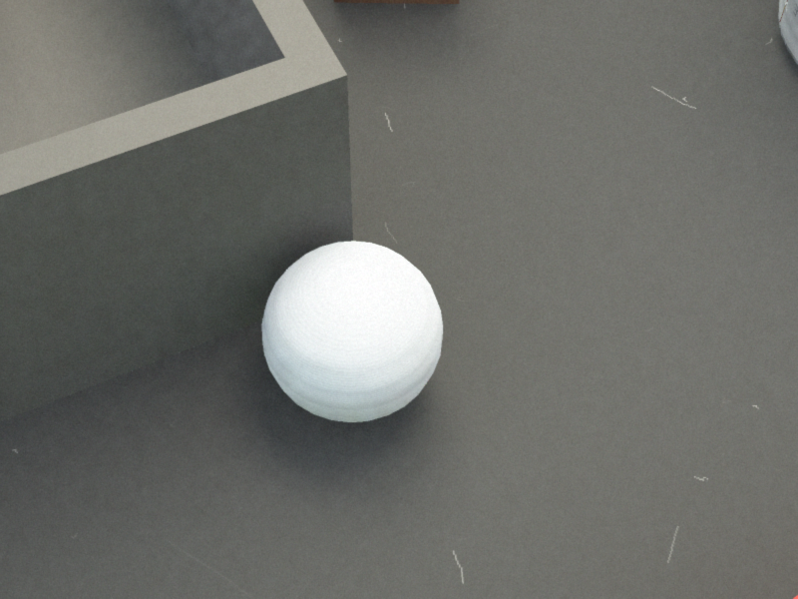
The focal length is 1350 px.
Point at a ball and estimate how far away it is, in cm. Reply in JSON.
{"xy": [352, 331], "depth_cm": 27.8}
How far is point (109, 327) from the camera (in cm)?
29.7
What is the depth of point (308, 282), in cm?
28.4
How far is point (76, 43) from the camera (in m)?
0.366
